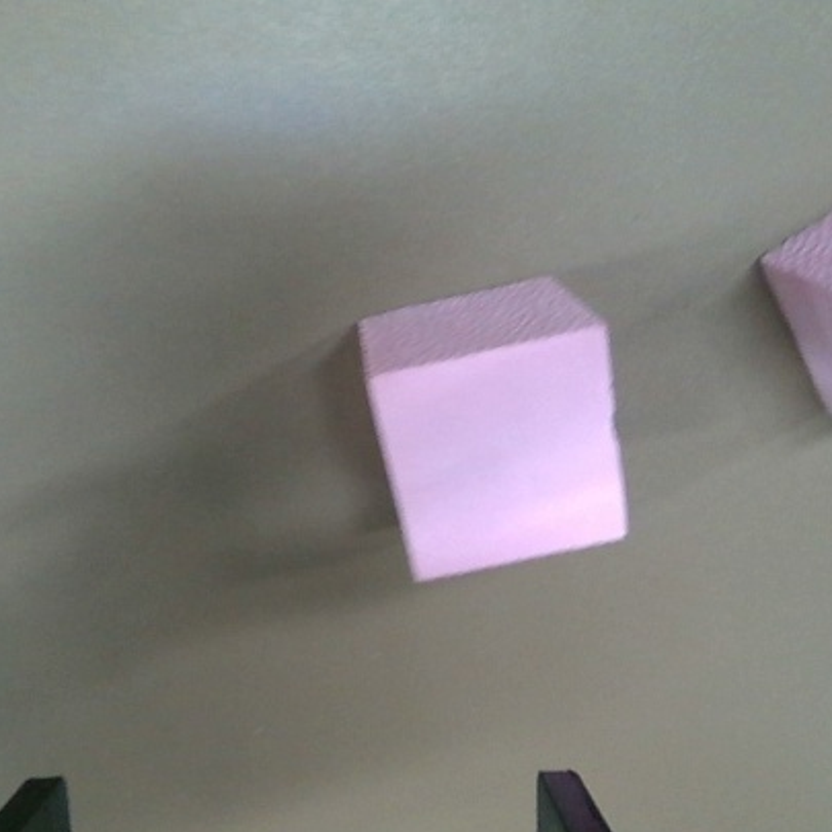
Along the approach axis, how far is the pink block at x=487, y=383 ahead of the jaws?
46mm in the pointing direction.
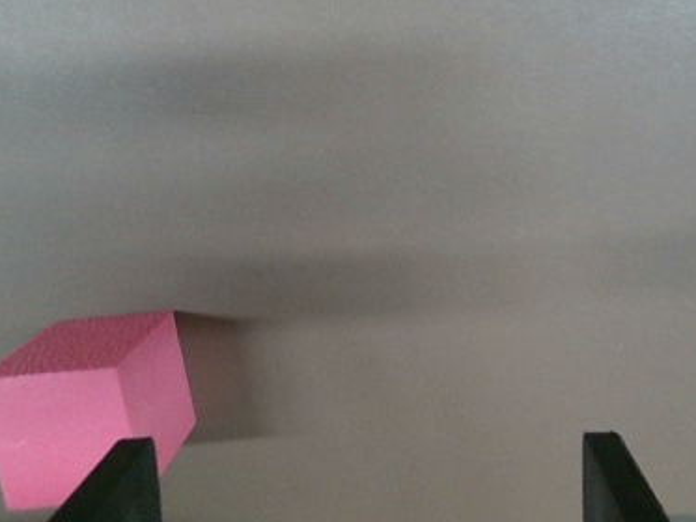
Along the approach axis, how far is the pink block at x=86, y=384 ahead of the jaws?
116mm in the pointing direction.
